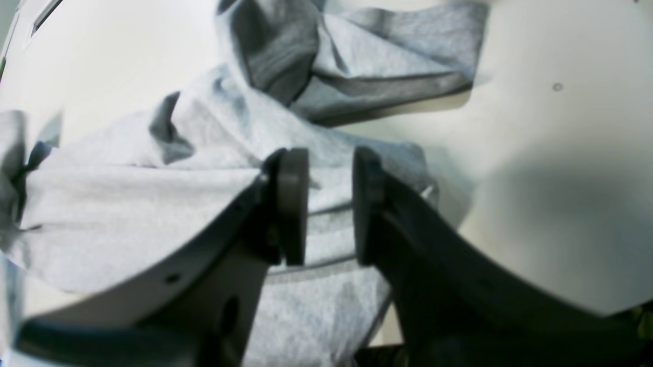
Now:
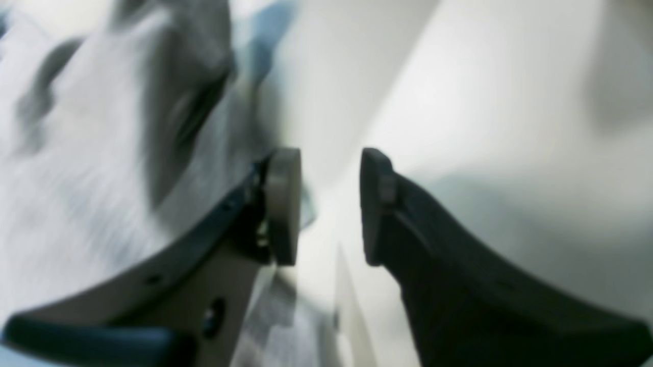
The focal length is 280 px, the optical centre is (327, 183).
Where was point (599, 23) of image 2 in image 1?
out of view
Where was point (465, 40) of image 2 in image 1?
out of view
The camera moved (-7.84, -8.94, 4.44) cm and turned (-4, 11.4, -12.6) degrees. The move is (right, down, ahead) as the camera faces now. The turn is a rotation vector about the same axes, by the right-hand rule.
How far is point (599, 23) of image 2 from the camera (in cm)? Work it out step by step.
Match in image 1: out of view, so can't triangulate
Depth ≈ 17.2 cm
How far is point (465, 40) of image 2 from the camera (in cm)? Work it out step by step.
Match in image 1: out of view, so can't triangulate
Depth ≈ 18.6 cm
